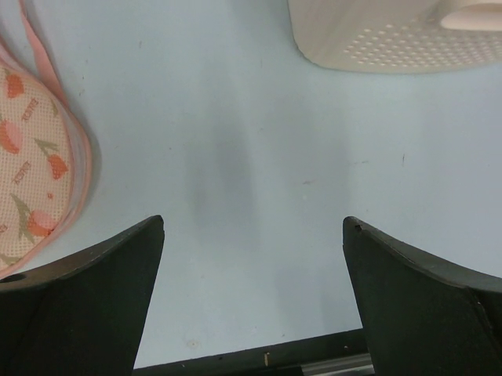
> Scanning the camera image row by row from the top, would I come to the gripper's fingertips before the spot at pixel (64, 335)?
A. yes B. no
A
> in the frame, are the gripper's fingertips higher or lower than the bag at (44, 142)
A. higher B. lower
B
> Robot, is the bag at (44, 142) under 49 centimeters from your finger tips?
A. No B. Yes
B
